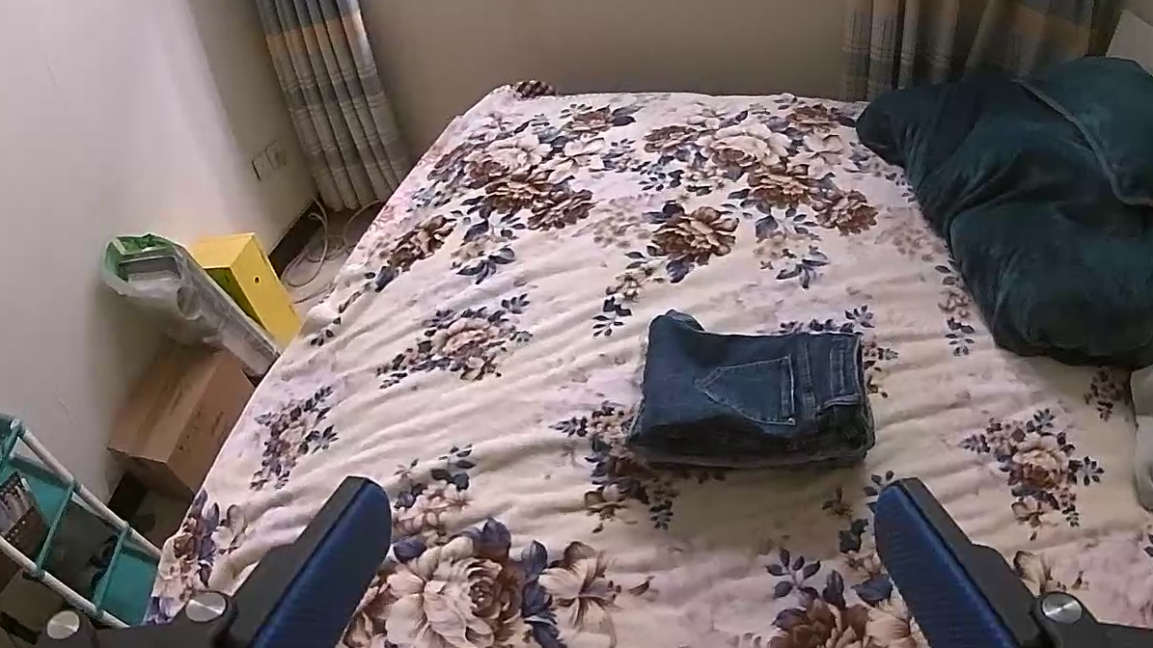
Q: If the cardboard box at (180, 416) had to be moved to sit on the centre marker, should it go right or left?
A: Right
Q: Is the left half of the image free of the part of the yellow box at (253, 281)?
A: No
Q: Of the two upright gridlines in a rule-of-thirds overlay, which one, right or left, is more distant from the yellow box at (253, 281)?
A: Right
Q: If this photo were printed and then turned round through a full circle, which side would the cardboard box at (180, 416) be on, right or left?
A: Left
